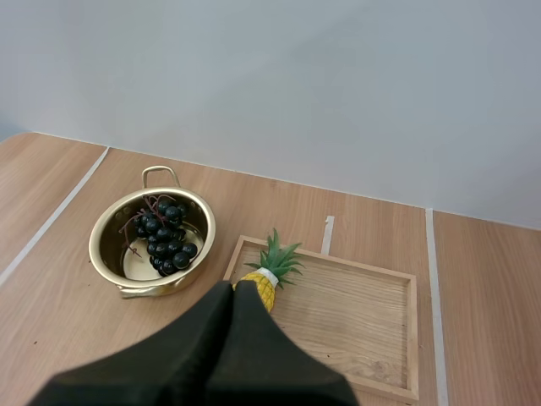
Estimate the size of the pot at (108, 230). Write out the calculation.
Real size ≈ 15.9 cm
Edges: (113, 282), (197, 195)
Apparent size = √((197 - 113)² + (282 - 195)²) = 121 px
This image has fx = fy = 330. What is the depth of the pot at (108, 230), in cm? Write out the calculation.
Depth = focal length × real size / apparent size = 330 × 15.9 / 121 = 43.4 cm
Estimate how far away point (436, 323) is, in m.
0.441
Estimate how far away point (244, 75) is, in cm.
45.5
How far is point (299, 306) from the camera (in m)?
0.445
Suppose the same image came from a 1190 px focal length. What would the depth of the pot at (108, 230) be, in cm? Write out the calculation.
Depth = focal length × real size / apparent size = 1190 × 15.9 / 121 = 156.4 cm
